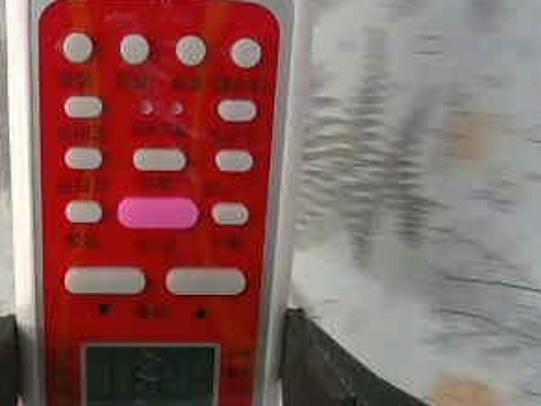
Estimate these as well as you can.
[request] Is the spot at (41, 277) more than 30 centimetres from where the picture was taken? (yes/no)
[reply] No.
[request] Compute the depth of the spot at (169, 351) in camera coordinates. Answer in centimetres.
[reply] About 13.2 centimetres.
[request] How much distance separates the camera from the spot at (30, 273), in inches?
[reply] About 4.9 inches.
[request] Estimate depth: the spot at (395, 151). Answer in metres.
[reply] About 0.237 metres.
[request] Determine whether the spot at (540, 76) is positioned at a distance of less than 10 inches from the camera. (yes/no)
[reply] Yes.
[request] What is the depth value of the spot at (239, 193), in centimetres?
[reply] About 12.7 centimetres.
